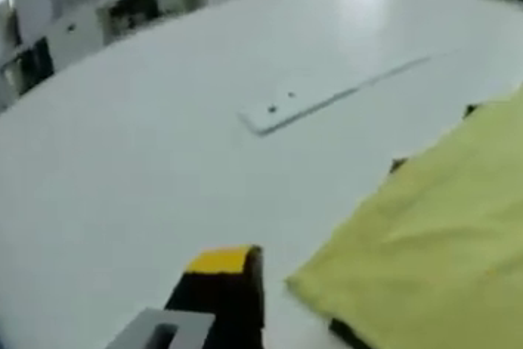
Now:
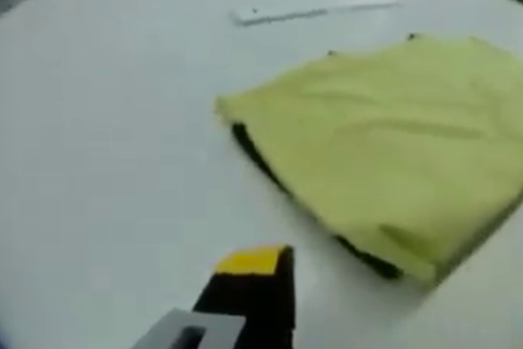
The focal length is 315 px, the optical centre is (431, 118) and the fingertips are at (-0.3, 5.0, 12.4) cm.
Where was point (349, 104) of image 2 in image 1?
[448, 244]
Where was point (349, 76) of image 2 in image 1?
[432, 199]
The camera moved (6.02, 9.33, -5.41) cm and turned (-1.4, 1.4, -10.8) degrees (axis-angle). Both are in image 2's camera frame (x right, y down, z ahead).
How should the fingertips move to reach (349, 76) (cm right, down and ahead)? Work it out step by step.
Match in image 1: (432, 199)
Lens distortion: small
Without the rotation = (432, 199) rotated by (1.4, -1.4, 10.8) degrees = (410, 189)
Shift in y = 189 - 76 = 113 px
Pixels from centre = 189 - 118 = 71 px
Depth = (focal length * move down - pixels from centre * move ahead) / shift = (315 * 9.33 - 71 * (-5.41)) / 113 = (2938.95 - (-384.11)) / 113 = 3323.06 / 113 = 29.4 cm
Right of the camera ~ -7.9 cm
Down from the camera ~ -4.1 cm
Offset = (right, down, depth) - fingertips = (-7.9, -4.1, 29.4) - (-0.3, 5.0, 12.4) = (-7.6, -9.1, 17.0) cm
Is that point where the fingertips would close? no
